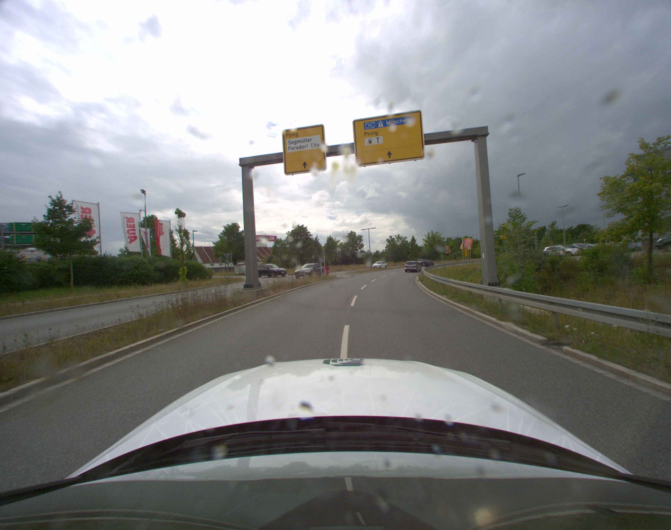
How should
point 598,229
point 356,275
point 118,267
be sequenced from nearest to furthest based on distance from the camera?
point 598,229, point 118,267, point 356,275

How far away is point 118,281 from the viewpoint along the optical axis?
66.6 feet

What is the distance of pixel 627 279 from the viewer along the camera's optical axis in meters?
10.1

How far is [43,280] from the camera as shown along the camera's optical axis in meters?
17.7

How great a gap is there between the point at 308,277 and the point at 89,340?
17267 millimetres

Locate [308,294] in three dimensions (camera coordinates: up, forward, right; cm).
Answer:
(-154, 1258, -157)

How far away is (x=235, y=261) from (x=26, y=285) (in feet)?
141

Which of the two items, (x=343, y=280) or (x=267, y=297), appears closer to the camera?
(x=267, y=297)

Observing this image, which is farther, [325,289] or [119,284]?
[119,284]

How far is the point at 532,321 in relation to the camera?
6.01 meters

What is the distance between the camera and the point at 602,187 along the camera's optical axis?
1038 cm

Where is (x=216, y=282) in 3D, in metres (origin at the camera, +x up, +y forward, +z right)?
(-1.53, 20.27, -9.99)

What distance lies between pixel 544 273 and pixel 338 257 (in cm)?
5792

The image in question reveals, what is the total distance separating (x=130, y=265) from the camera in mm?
20966

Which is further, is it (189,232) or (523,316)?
(189,232)

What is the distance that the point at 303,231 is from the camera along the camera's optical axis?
2469 inches

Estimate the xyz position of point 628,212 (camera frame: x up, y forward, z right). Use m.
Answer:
(1.81, 9.01, 10.33)

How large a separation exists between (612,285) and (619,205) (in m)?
3.66

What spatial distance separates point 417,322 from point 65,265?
25432 millimetres

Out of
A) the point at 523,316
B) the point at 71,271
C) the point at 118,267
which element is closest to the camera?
the point at 523,316

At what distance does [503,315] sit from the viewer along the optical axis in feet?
22.5

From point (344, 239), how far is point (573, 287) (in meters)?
58.8

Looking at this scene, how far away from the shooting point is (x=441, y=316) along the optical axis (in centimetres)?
731
